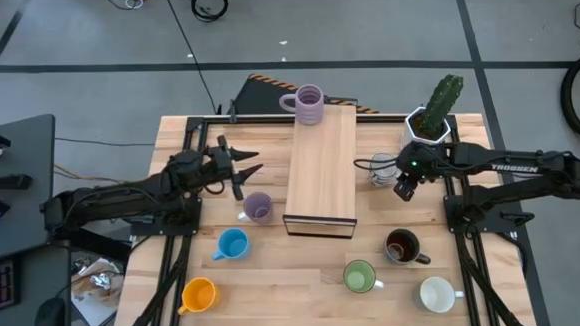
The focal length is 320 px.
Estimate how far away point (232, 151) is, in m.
0.862
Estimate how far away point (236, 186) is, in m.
0.833
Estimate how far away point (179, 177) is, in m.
0.804
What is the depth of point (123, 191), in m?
0.774
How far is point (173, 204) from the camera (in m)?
0.903
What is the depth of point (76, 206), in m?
0.724
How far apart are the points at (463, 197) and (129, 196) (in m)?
0.902
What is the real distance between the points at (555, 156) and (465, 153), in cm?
17.7
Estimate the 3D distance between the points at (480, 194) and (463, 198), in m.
0.052
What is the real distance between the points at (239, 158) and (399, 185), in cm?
45.4
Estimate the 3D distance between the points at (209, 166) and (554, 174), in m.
0.812
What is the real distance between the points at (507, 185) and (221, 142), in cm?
77.2
